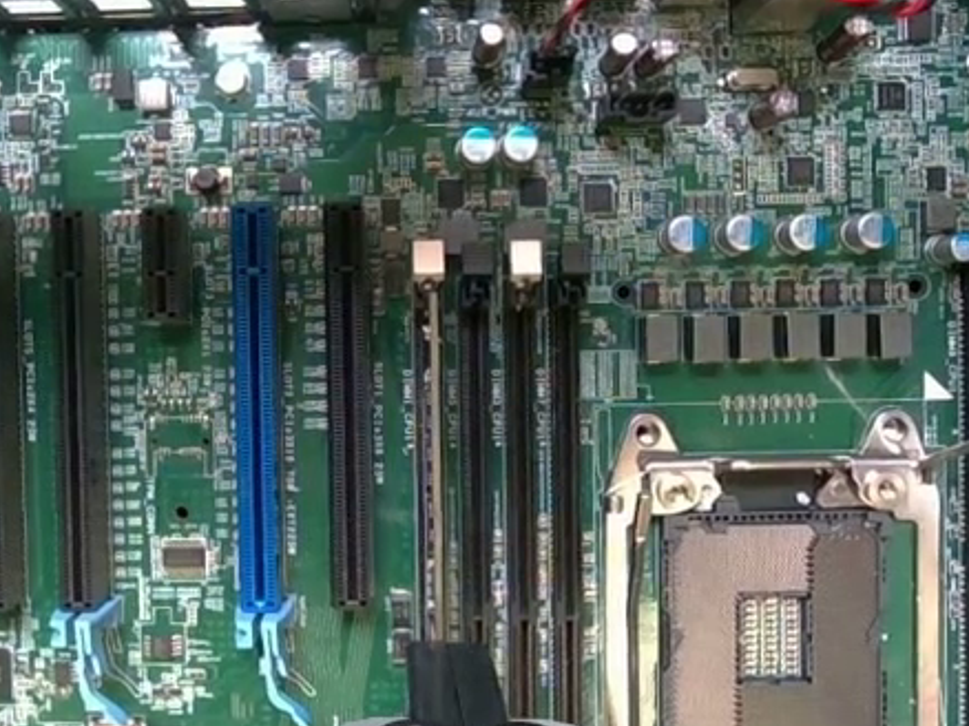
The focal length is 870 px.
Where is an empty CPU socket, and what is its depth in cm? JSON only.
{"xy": [777, 614], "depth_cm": 19.7}
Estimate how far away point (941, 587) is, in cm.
19.7
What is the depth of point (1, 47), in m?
0.20
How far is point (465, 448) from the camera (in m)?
0.20
